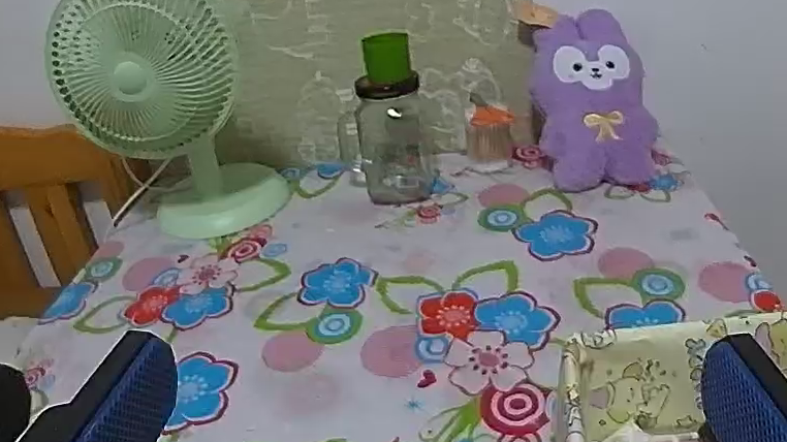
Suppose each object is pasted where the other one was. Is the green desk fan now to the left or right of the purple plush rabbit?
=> right
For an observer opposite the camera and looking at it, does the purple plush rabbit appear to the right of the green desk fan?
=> no
